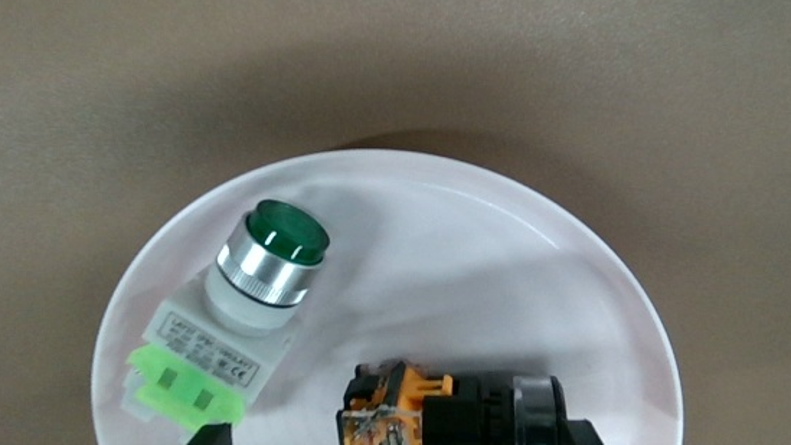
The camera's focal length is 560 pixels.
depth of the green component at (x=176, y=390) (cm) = 16
